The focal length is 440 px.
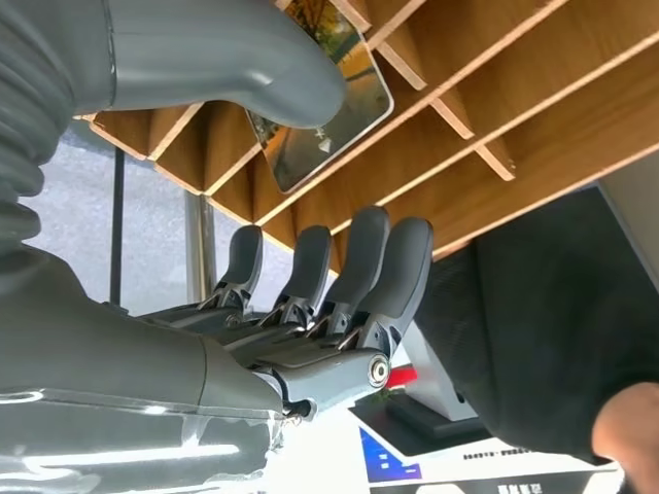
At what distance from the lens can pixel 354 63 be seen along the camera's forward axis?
0.122 metres

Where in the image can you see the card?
[351,115]

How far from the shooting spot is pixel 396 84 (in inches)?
5.61

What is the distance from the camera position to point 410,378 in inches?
45.02

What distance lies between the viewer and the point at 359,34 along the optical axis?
12.0cm

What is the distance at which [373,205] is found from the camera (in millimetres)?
173
